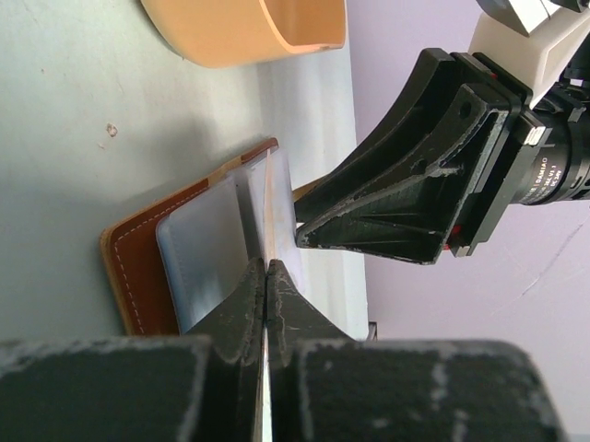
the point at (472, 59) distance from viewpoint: 20.4 cm
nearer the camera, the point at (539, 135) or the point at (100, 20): the point at (100, 20)
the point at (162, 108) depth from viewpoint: 13.8 cm
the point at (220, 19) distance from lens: 12.2 cm
